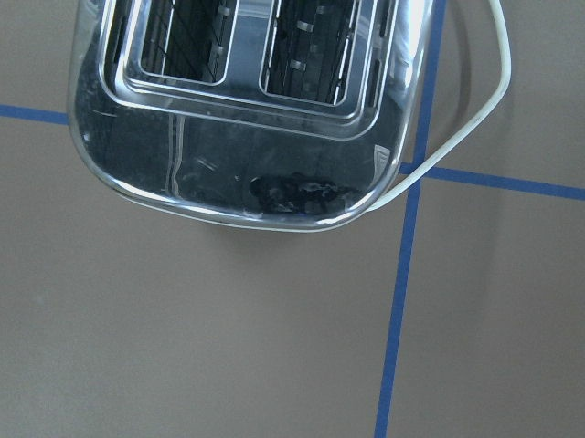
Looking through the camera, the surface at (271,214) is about 18.4 centimetres away.
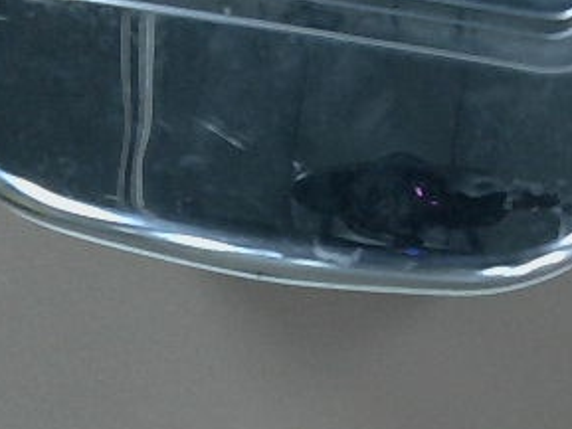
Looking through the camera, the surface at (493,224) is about 16.2 centimetres away.
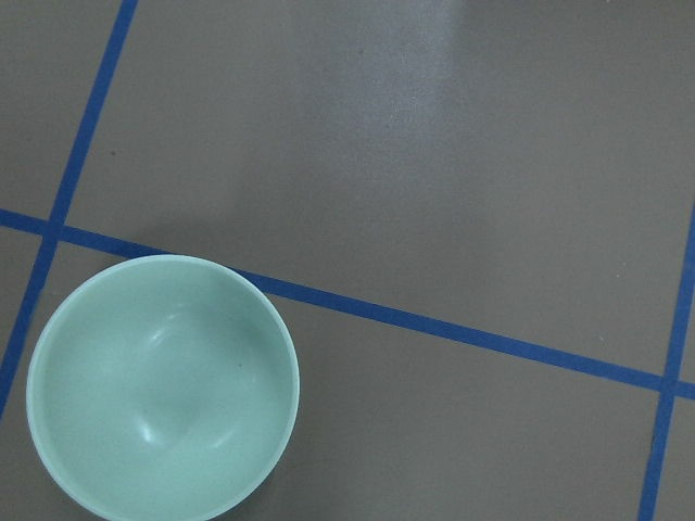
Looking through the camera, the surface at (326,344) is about 31.2 centimetres away.
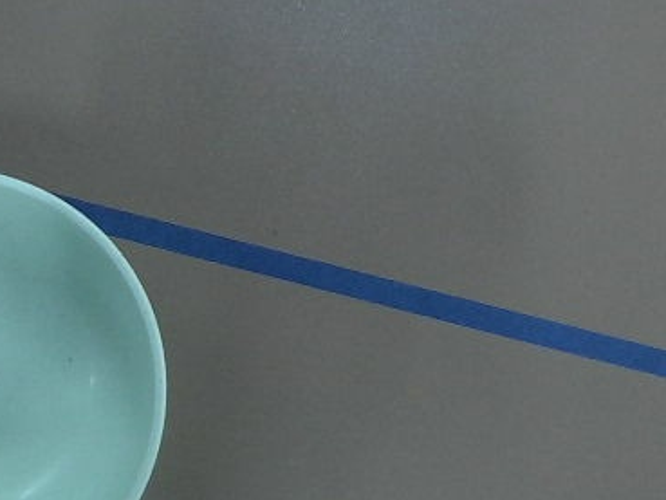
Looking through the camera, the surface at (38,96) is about 30.0 centimetres away.
